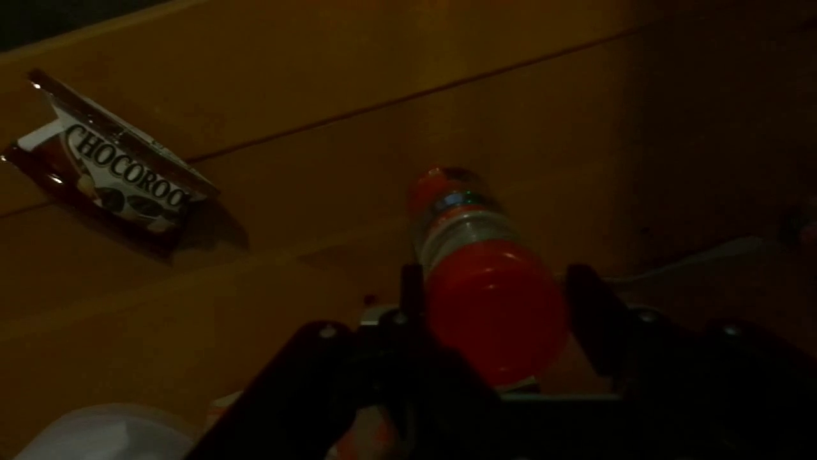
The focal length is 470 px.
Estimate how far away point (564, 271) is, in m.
0.338
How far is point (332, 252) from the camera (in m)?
0.323
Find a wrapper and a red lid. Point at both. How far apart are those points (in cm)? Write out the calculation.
Wrapper: at (94, 161), depth ~ 25.1 cm
Red lid: at (498, 315), depth ~ 16.3 cm
Gap across the image ~ 21.0 cm
Depth gap = 25.1 - 16.3 = 8.8 cm
Straight-line distance = sqrt(gap across the image**2 + depth gap**2) = sqrt(21.0**2 + 8.8**2) = 22.8 cm
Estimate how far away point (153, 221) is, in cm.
28.4
